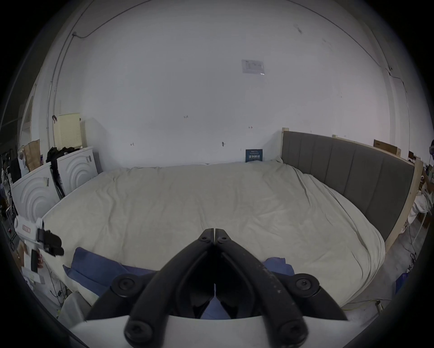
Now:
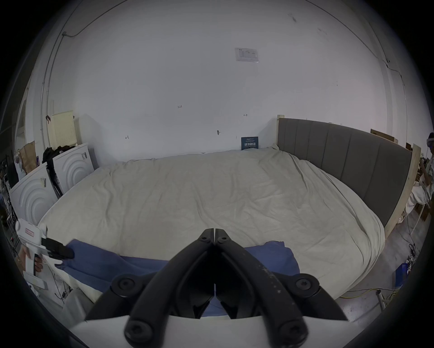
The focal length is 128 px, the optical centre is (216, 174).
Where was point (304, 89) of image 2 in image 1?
[308, 101]
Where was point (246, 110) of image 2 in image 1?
[251, 122]
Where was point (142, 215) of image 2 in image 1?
[145, 226]
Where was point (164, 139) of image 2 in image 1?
[169, 148]
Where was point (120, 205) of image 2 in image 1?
[123, 213]
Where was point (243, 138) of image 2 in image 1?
[247, 151]
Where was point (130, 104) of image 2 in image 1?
[136, 111]
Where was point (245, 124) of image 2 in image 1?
[250, 137]
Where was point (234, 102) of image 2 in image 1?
[239, 114]
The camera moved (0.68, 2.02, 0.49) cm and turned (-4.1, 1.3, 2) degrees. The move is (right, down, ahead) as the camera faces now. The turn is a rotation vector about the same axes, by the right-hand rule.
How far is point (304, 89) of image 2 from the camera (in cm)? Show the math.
Same point in image 1: (308, 101)
Lens distortion: too large to triangulate
Depth by eye ≈ 100.0 cm
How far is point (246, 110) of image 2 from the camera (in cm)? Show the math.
Same point in image 1: (251, 122)
Lens distortion: too large to triangulate
Depth by eye ≈ 111.3 cm
